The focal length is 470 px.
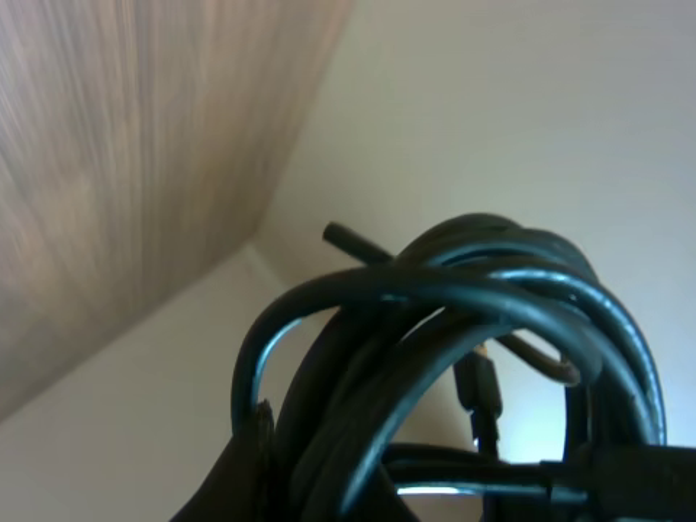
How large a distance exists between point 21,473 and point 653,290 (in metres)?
0.891

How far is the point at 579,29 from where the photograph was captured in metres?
0.344

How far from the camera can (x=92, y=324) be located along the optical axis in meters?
0.648

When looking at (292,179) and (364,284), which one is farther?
(292,179)

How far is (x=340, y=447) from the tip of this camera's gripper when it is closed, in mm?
26

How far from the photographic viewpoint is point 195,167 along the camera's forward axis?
1.609ft

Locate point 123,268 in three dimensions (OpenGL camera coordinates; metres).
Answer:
(-0.283, -0.010, -0.569)

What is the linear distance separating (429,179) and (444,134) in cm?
6.3

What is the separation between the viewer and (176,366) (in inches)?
33.27

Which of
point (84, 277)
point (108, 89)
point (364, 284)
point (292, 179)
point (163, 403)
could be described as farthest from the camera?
point (163, 403)

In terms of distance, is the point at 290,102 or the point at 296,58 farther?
the point at 290,102

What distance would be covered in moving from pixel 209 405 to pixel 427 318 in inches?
33.33

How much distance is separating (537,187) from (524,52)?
0.400 feet

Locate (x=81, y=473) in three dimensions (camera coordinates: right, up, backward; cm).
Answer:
(-44.0, -35.2, -73.3)

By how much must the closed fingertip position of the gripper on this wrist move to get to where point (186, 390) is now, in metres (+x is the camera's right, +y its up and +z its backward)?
(-0.287, -0.205, -0.744)

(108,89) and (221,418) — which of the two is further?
(221,418)

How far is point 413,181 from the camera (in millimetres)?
550

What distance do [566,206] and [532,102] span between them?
0.100m

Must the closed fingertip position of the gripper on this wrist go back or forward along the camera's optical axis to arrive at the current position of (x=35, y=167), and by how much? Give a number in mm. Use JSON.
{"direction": "forward", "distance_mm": 209}

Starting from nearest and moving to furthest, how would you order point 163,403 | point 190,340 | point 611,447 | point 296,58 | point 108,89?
point 611,447 < point 108,89 < point 296,58 < point 163,403 < point 190,340

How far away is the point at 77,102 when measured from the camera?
0.938 feet

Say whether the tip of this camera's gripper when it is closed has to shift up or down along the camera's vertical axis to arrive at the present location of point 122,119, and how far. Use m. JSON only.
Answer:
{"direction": "up", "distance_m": 0.140}

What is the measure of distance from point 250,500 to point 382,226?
0.591 meters

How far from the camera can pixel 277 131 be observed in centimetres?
58.2

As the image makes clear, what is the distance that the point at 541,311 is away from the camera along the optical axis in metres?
0.083

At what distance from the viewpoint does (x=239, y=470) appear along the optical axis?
0.064m

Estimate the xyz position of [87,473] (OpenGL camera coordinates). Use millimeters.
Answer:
(-432, -353, -736)
